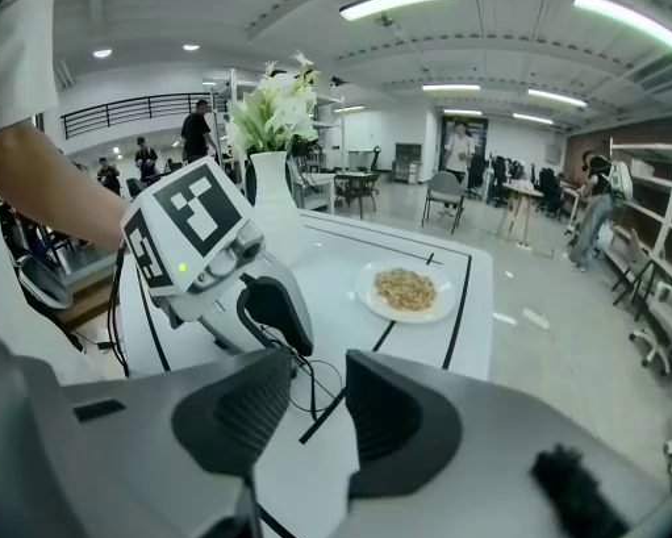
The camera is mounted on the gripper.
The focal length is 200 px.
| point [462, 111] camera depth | 3.691 meters |
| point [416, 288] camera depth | 0.280 meters |
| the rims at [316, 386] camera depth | 0.186 meters |
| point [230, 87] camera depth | 1.404 meters |
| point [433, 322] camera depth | 0.250 meters |
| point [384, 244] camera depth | 0.449 meters |
